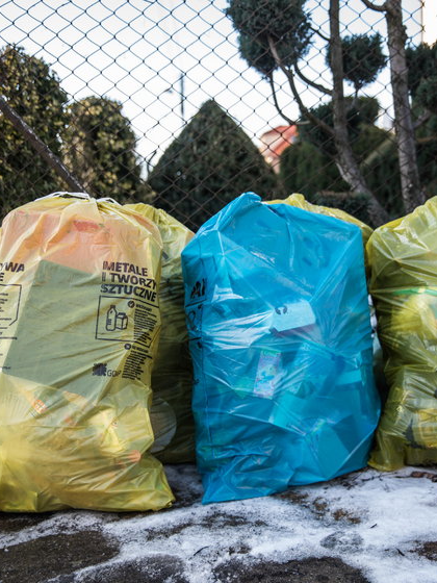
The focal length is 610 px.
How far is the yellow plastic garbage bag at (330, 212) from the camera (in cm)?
211.5
